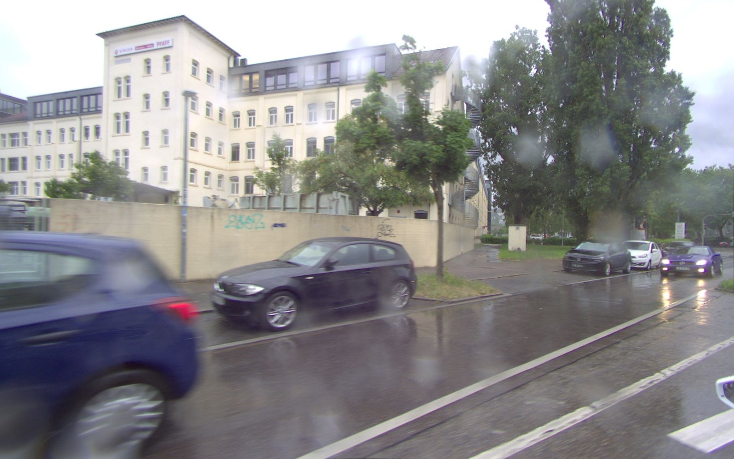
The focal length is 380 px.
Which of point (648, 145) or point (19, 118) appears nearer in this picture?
point (648, 145)

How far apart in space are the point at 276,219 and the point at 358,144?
10.8 feet

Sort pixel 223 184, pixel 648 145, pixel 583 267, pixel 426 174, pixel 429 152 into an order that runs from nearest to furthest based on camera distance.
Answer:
pixel 429 152 < pixel 426 174 < pixel 583 267 < pixel 648 145 < pixel 223 184

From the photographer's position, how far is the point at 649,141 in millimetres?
32456

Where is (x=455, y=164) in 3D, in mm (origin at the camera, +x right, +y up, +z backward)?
(2374, 1819, -10492)

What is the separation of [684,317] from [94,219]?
1219 cm

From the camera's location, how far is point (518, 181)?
4192 cm

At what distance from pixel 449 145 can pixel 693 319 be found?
5943mm

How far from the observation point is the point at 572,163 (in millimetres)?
36685

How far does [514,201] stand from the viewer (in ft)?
150

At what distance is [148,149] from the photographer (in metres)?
38.9

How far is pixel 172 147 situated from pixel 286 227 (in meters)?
32.5

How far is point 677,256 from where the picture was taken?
16.1m

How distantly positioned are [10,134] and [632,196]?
83.8m

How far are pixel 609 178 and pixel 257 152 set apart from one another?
114 ft

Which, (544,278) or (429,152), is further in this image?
(544,278)

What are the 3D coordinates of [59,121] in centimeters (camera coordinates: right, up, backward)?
(-4410, 1514, -5357)

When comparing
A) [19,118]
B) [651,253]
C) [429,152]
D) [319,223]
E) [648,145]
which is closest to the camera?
[429,152]

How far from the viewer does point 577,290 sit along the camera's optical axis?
15767 millimetres

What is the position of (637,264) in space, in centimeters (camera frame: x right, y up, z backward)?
(1455, -167, -2042)

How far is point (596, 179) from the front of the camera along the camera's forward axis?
3093 centimetres

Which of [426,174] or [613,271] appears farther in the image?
[613,271]

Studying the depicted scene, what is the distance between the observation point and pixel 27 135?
183 ft
